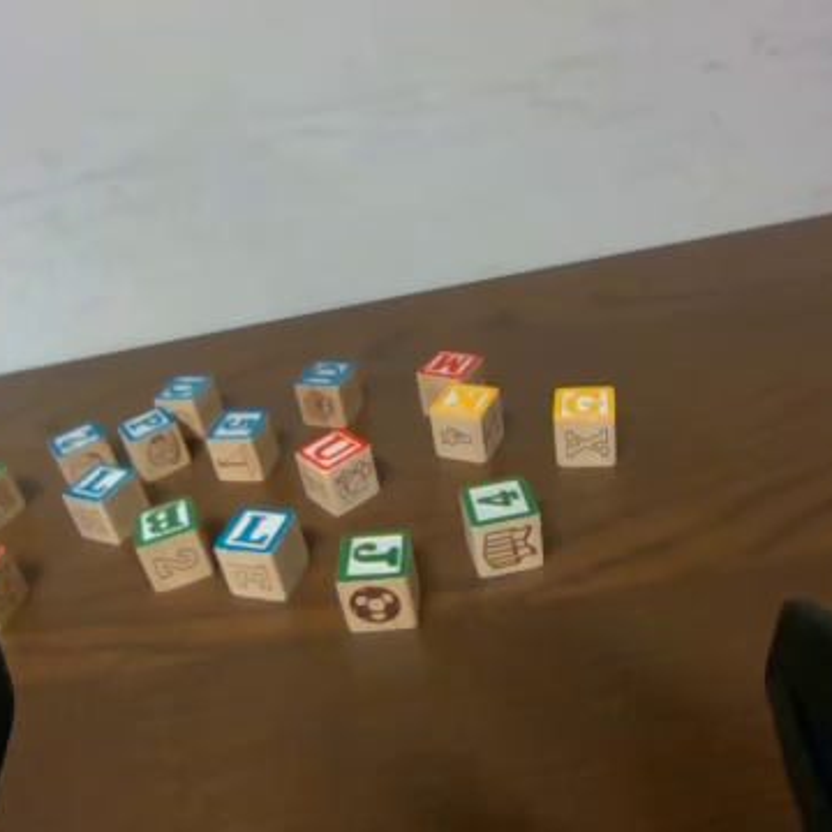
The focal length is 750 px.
Along where the gripper points, the separation between its tips and the red-faced cube at pixel (338, 465) is 26.5cm.
In the pointing direction, the distance still to close between the jaws and the yellow block at pixel (585, 403) is 28.2cm.
Distance from the claw tips to the yellow-faced cube at pixel (465, 417) is estimated at 30.8cm.
Taken left-right from the claw, the yellow block at pixel (585, 403) is located 10.9cm to the right.
Measured left/right from the fingertips, the red-faced cube at pixel (338, 465) sits 1.8cm to the left.
